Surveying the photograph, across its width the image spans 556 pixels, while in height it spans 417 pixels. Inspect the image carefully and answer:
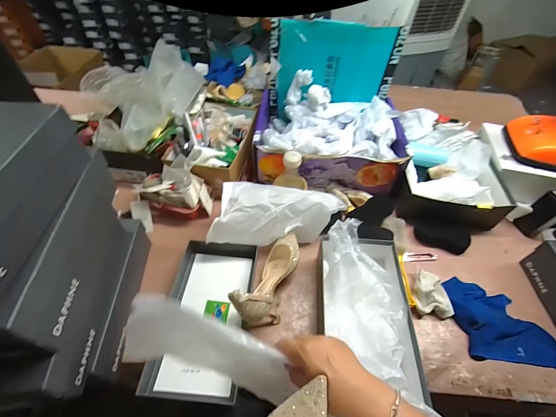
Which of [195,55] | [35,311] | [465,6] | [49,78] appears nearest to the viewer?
[35,311]

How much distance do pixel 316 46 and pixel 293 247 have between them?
1.823 feet

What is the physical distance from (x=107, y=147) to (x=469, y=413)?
3.446ft

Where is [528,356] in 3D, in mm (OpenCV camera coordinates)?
(481, 284, 528)

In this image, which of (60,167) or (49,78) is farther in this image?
(49,78)

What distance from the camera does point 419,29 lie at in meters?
1.937

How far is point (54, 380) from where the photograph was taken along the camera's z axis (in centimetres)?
33.9

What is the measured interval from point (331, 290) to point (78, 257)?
1.377 feet

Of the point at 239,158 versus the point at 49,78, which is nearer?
the point at 239,158

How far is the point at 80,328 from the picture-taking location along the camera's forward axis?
398 mm

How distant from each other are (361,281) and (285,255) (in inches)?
6.86

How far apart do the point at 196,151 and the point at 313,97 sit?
14.15 inches

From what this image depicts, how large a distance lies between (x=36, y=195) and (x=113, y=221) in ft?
0.623

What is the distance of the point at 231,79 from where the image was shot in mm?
978

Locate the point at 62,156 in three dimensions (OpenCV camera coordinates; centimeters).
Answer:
(-29.4, -7.1, 37.4)

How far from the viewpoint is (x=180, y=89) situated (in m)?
0.779

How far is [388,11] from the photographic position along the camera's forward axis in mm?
668

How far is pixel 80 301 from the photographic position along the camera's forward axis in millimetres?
395

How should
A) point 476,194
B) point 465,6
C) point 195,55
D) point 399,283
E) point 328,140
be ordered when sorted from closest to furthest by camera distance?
1. point 399,283
2. point 476,194
3. point 328,140
4. point 465,6
5. point 195,55

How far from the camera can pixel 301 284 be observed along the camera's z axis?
0.620 meters

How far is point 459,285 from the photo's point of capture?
61.6cm

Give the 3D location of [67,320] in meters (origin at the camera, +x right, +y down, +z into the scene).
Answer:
(-0.280, 0.149, 0.366)

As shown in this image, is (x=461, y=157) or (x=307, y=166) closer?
(x=307, y=166)
